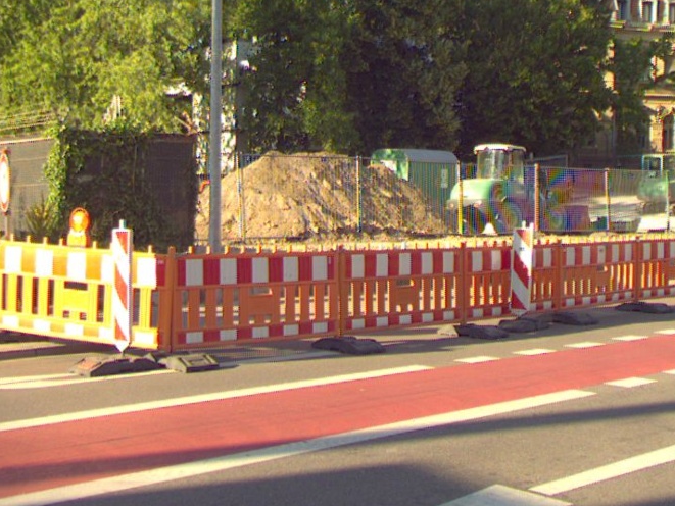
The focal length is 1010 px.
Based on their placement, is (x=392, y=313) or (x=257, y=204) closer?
(x=392, y=313)

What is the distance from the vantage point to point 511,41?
171 ft

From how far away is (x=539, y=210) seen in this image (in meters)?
29.2

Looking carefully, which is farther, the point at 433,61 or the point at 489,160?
the point at 433,61

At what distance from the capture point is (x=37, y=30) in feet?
137

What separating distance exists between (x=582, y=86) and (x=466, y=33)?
665 cm

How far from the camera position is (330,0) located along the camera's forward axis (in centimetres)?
4634

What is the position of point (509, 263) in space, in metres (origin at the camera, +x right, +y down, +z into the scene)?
(2.20, 0.12, 13.38)

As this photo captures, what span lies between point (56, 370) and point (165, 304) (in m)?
4.39

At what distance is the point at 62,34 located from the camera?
43.0 metres

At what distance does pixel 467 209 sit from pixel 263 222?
911cm

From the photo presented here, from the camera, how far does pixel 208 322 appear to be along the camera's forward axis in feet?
39.8

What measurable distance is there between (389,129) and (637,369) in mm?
41186

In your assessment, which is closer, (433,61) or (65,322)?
(65,322)

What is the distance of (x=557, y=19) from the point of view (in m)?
51.5

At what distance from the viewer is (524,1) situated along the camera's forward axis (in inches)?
2088

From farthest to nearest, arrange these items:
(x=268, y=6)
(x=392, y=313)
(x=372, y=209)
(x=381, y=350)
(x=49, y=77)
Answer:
(x=268, y=6)
(x=49, y=77)
(x=372, y=209)
(x=392, y=313)
(x=381, y=350)

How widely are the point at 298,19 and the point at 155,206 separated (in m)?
32.6

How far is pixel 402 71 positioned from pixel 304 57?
22.8 feet

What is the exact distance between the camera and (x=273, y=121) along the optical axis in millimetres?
48490

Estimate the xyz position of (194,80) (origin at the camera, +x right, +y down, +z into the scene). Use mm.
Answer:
(-9120, -10625, 63587)

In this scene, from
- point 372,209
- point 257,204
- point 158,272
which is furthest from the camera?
point 372,209

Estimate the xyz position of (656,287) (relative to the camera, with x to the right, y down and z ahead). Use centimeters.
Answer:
(494, 50, 1631)
